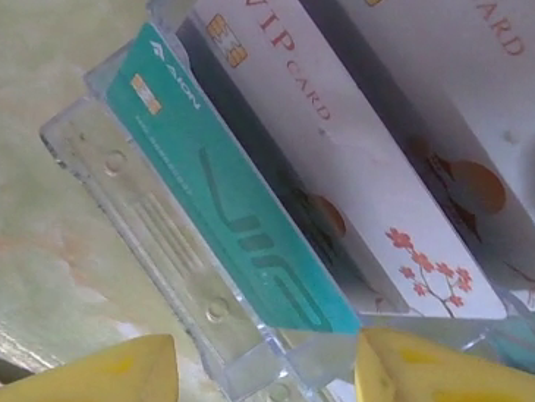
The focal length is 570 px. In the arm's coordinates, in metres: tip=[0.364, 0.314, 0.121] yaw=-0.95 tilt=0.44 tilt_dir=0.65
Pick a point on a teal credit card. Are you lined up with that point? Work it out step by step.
Teal credit card: at (236, 207)
Going straight down, the gripper lands at: (267, 278)
Error right in the image ≈ -0.007 m
Error up in the image ≈ 0.018 m
Image right, in the arm's axes = (cos(yaw), sin(yaw)) = (cos(-0.95), sin(-0.95)) = (0.582, -0.813)
Image up, in the arm's axes = (-sin(yaw), cos(yaw)) = (0.813, 0.582)
Move = error right · image right + error up · image up = -0.007 · (0.582, -0.813) + 0.018 · (0.813, 0.582) = (0.011, 0.016) m
Goal = tip + move = (0.364, 0.314) + (0.011, 0.016) = (0.375, 0.330) m
Distance to move = √(0.011² + 0.016²) = 0.019 m
Lined up (within 0.02 m)? 0.019 < 0.02, so yes
